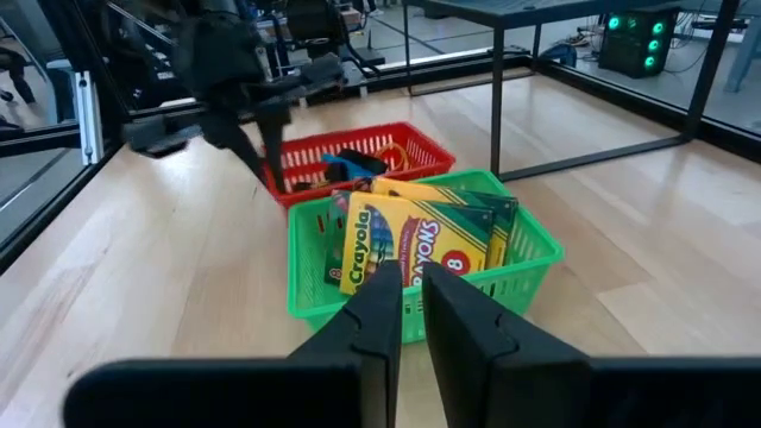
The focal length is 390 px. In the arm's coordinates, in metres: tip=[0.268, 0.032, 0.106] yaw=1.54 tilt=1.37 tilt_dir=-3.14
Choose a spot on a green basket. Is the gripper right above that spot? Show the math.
Green basket: pixel (511, 283)
Spot straight below the gripper: below the image
Offset right in the image: about 0.053 m
Offset up in the image: about 0.080 m
Image right, in the arm's axes = (cos(yaw), sin(yaw)) = (cos(1.54), sin(1.54)) = (0.031, 1.000)
Image up, in the arm's axes = (-sin(yaw), cos(yaw)) = (-1.000, 0.031)
Move = offset right * image right + offset up * image up = 0.053 * (0.031, 1.000) + 0.080 * (-1.000, 0.031) = (-0.078, 0.055) m
New position = tip + move = (0.268, 0.032) + (-0.078, 0.055) = (0.190, 0.087) m
Length of the move = sqrt((-0.078)^2 + 0.055^2) = 0.095 m
Lined up (within 0.02 m)? 0.095 >= 0.02, so no
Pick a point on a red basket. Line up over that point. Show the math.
Red basket: pixel (328, 143)
Spot straight below the gripper: below the image
Offset right in the image: about -0.074 m
Offset up in the image: about 0.289 m
Image right, in the arm's axes = (cos(yaw), sin(yaw)) = (cos(1.54), sin(1.54)) = (0.031, 1.000)
Image up, in the arm's axes = (-sin(yaw), cos(yaw)) = (-1.000, 0.031)
Move = offset right * image right + offset up * image up = -0.074 * (0.031, 1.000) + 0.289 * (-1.000, 0.031) = (-0.291, -0.065) m
New position = tip + move = (0.268, 0.032) + (-0.291, -0.065) = (-0.023, -0.033) m
Length of the move = sqrt((-0.291)^2 + (-0.065)^2) = 0.298 m
Lined up to begin with (within 0.02 m)? 0.298 >= 0.02, so no
